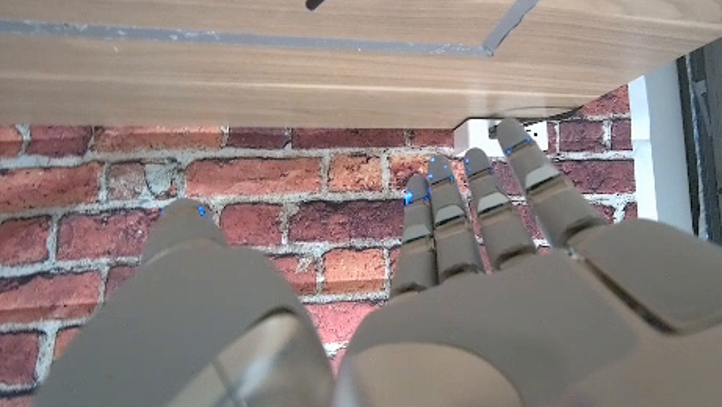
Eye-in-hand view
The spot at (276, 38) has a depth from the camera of 30.7cm.
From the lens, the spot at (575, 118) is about 59.8cm away.
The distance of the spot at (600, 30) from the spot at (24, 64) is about 52.8cm.
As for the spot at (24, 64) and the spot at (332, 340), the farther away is the spot at (332, 340).
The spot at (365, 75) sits 38.3cm from the camera.
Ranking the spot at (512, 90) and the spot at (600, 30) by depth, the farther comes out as the spot at (512, 90).
